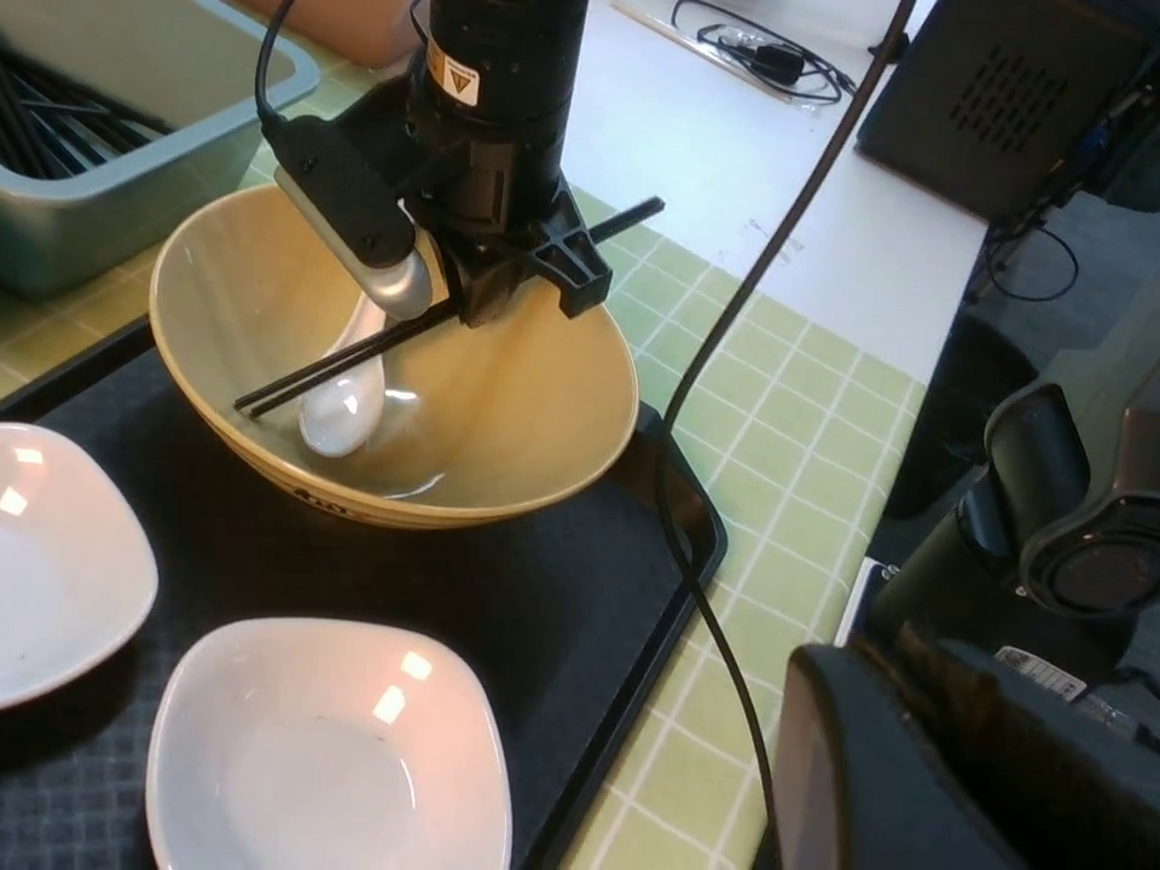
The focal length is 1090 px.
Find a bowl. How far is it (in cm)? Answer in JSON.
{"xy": [512, 390], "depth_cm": 54.7}
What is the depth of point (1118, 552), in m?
0.491
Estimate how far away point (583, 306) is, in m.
0.452
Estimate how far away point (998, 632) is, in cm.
53.5
